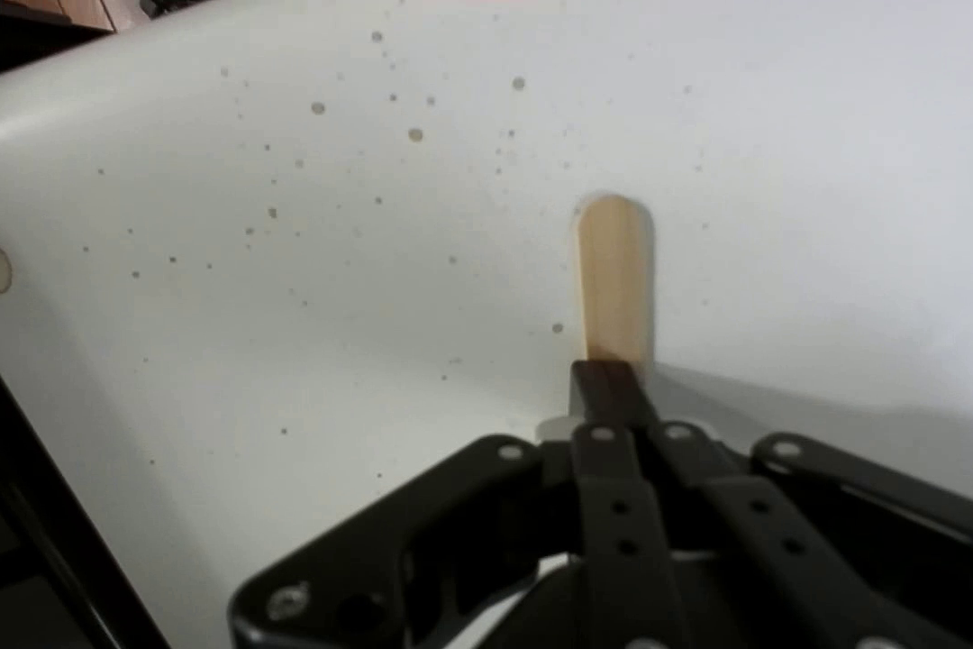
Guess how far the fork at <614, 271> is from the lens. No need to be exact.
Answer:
0.16 m.
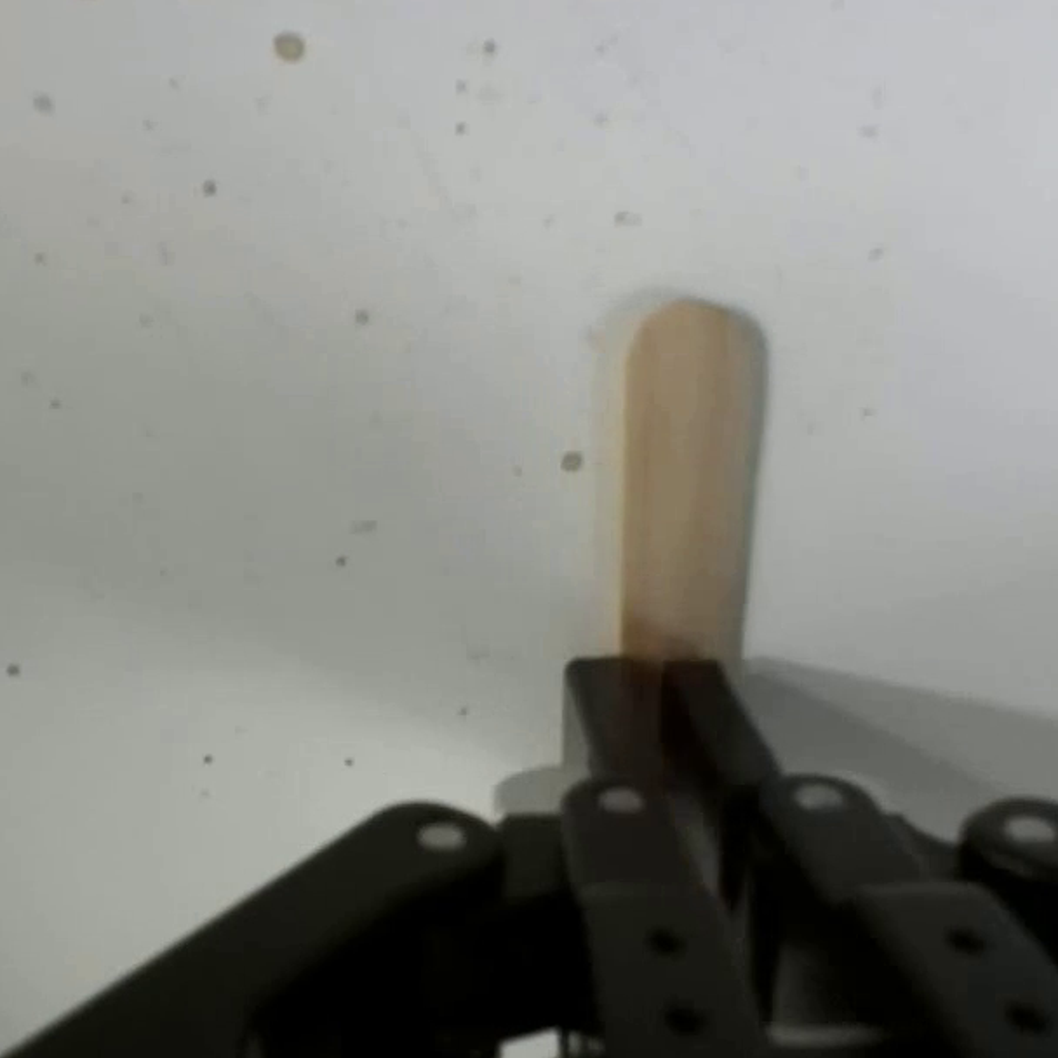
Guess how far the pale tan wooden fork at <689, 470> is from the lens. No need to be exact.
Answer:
0.16 m.
